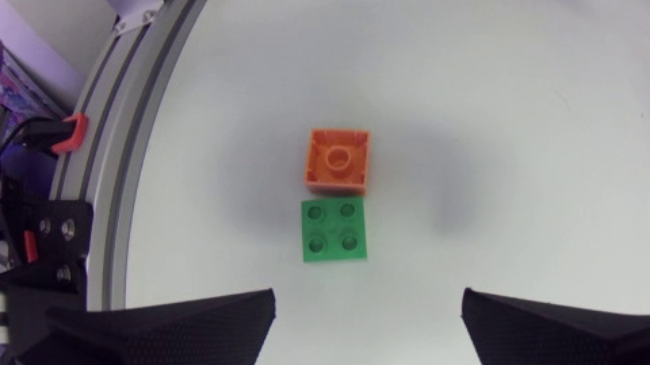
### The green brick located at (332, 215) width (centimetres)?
3.0 cm

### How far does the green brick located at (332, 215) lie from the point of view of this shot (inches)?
6.0 in

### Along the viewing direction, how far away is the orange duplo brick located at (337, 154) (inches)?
6.3 in

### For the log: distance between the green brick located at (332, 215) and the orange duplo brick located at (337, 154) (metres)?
0.033 m

